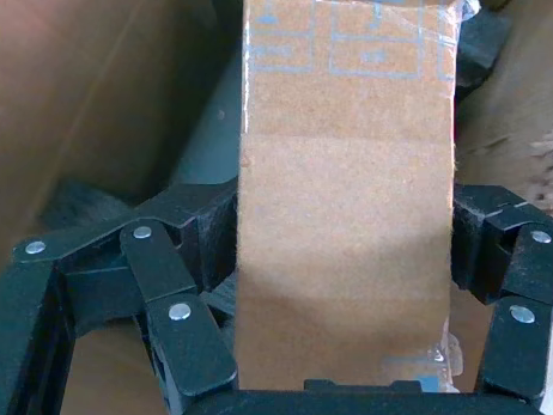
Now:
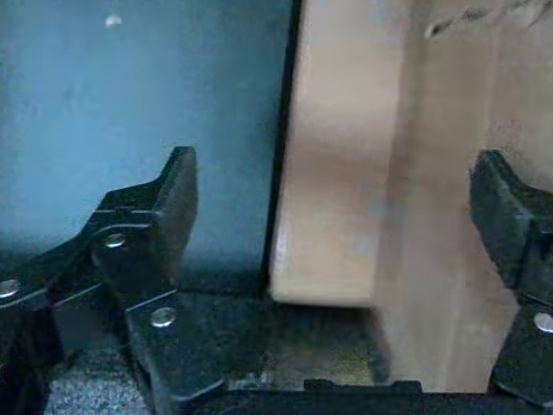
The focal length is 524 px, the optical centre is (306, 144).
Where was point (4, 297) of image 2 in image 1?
on the gripper
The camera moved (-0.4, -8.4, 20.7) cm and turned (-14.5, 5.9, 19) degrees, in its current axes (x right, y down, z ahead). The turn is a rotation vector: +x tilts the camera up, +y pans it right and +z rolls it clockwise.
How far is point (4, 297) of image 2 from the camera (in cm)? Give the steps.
In image 1: it moves with the camera, so can't triangulate
Estimated depth ~ 9.4 cm
